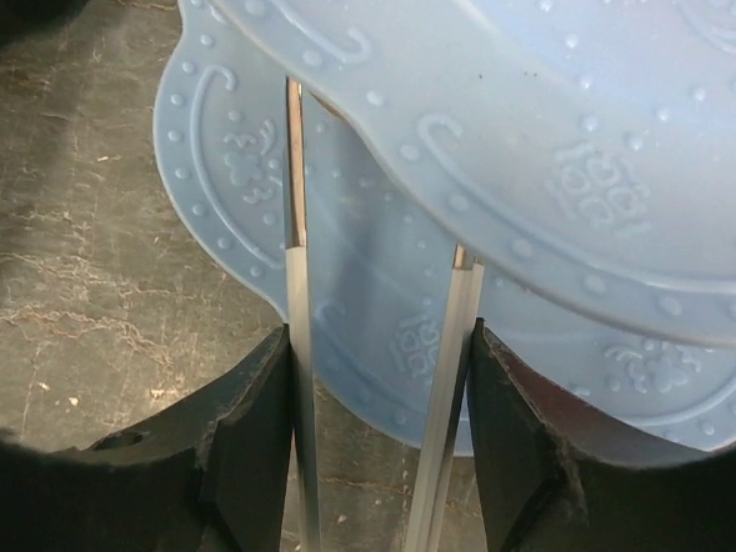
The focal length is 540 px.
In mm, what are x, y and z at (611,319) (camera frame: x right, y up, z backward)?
(31, -6, -68)

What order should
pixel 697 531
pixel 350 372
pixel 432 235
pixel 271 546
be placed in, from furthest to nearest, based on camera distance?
1. pixel 432 235
2. pixel 350 372
3. pixel 271 546
4. pixel 697 531

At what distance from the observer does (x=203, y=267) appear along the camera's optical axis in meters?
0.184

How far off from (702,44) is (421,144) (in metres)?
0.053

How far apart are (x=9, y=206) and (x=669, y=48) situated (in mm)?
196

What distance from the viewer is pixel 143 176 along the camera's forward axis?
188mm

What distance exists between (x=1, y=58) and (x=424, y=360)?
17.9 cm

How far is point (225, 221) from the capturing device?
16.9cm

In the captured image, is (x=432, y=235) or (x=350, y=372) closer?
(x=350, y=372)

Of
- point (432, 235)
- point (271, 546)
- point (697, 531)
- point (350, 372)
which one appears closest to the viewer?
point (697, 531)

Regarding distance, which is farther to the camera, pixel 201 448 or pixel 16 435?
pixel 16 435

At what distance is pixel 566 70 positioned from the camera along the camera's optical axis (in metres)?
0.082

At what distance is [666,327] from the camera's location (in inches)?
2.64

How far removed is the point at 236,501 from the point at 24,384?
0.131 m

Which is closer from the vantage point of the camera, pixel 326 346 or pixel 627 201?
pixel 627 201

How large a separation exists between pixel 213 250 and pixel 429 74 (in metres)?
0.104

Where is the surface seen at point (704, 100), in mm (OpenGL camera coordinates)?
(53, 28, -83)

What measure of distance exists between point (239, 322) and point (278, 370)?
0.073m

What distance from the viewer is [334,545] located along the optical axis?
17.3 cm

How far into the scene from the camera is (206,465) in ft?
0.227

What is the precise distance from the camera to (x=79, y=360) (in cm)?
17.8

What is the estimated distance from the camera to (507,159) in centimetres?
7.5

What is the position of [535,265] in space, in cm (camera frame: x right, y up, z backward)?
(2.2, 0.1, -7.0)
